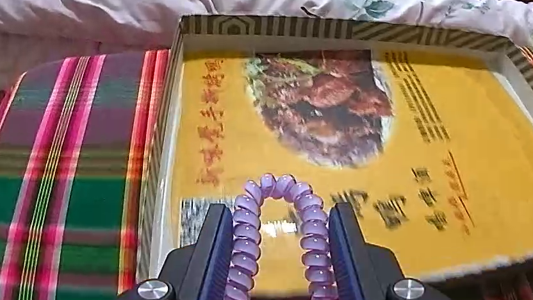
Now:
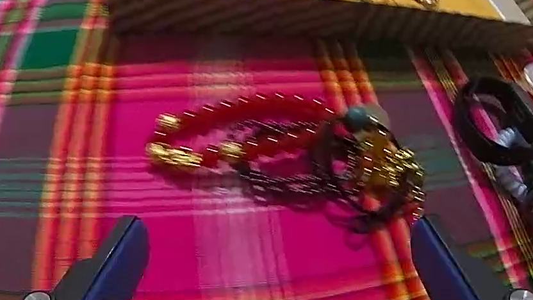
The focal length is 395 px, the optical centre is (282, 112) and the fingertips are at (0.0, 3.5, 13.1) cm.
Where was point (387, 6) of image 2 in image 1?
[474, 270]
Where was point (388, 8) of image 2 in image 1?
[473, 276]
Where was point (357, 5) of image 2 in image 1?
[443, 280]
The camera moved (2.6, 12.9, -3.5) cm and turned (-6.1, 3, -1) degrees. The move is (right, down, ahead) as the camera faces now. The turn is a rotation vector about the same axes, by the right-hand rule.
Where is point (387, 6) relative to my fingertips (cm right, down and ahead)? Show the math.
Same point in image 1: (474, 270)
Lens distortion: too large to triangulate
Estimated depth ≈ 22.2 cm
Right of the camera ≈ 6.2 cm
Down from the camera ≈ -6.3 cm
Offset = (right, down, depth) − fingertips = (6.2, -6.3, 22.2) − (0.0, 3.5, 13.1) = (6.2, -9.8, 9.1) cm
Would the fingertips close on that exact spot? no
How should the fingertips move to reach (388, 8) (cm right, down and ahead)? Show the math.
Same point in image 1: (473, 276)
Lens distortion: too large to triangulate
Estimated depth ≈ 22.3 cm
Right of the camera ≈ 6.3 cm
Down from the camera ≈ -6.2 cm
Offset = (right, down, depth) − fingertips = (6.3, -6.2, 22.3) − (0.0, 3.5, 13.1) = (6.3, -9.7, 9.2) cm
Would the fingertips close on that exact spot? no
